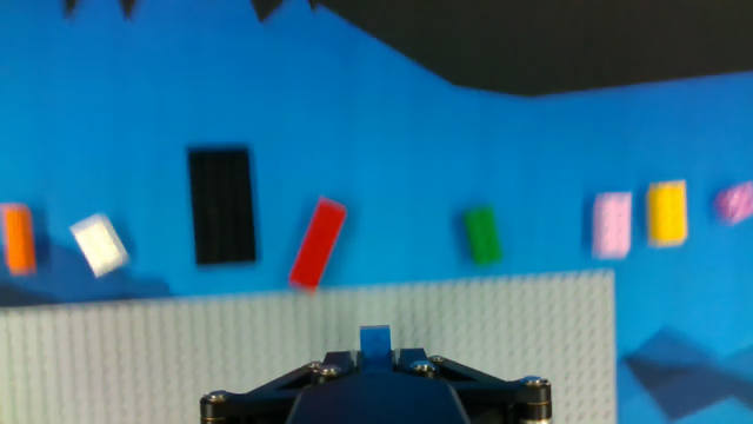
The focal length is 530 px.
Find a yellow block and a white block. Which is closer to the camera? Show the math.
Yellow block: at (667, 198), depth ≈ 30.8 cm
White block: at (98, 240), depth ≈ 27.9 cm
Compare the depths: 27.9 < 30.8
Closer to the camera: white block
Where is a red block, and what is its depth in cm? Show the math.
Position in the image: (327, 219)
Endpoints: (301, 287), (334, 203)
Size in the image = sqrt((334 - 301)^2 + (287 - 203)^2) = 90 px
Real size ≈ 5.0 cm
Depth = focal length * real size / size in the image = 530 * 5.0 / 90 = 29.4 cm
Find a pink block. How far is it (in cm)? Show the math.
Position in the image: (613, 206)
Endpoints: (612, 193), (612, 258)
Size in the image = 258 - 193 = 65 px
Real size ≈ 3.7 cm
Depth = focal length * real size / size in the image = 530 * 3.7 / 65 = 30.2 cm
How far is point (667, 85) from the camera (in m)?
0.311
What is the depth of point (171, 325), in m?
0.292
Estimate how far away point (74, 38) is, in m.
0.282
